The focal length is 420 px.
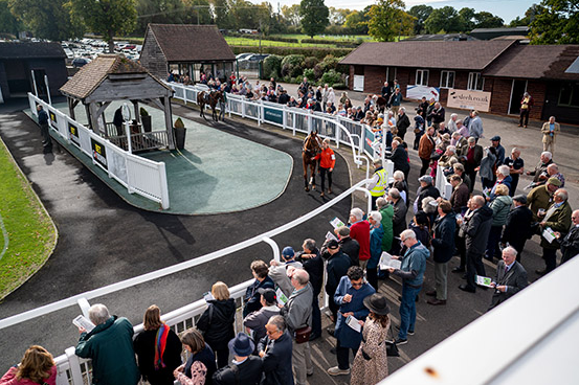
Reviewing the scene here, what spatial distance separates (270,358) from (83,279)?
628 cm

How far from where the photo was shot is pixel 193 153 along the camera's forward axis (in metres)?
18.9

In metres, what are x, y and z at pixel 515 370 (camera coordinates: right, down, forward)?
(0.45, 0.35, 0.82)

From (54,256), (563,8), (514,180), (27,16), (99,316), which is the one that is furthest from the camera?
(27,16)

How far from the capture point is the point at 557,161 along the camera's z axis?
17.7 m

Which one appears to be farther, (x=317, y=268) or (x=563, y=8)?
(x=563, y=8)

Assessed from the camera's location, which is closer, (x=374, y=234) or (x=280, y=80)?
(x=374, y=234)

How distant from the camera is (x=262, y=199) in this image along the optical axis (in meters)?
13.7

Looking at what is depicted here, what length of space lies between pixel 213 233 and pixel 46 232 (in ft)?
15.2

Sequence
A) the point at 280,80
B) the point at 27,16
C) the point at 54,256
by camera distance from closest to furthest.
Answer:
the point at 54,256 < the point at 280,80 < the point at 27,16

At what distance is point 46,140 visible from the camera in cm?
1955

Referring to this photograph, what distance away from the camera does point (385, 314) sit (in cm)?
537

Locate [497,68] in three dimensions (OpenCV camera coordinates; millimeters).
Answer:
(13994, -8333, 28060)

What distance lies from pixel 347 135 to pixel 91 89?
11.1 metres

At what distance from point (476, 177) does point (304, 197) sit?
22.7 feet

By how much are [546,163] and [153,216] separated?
1103cm

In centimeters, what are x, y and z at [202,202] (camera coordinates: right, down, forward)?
(-283, 32, 1347)

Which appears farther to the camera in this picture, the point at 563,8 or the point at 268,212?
the point at 563,8

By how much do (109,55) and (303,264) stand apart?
16313 millimetres

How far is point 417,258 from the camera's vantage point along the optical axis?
22.2 feet

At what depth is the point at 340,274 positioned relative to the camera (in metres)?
6.78

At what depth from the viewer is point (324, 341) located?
281 inches

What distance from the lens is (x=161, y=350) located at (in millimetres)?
5175
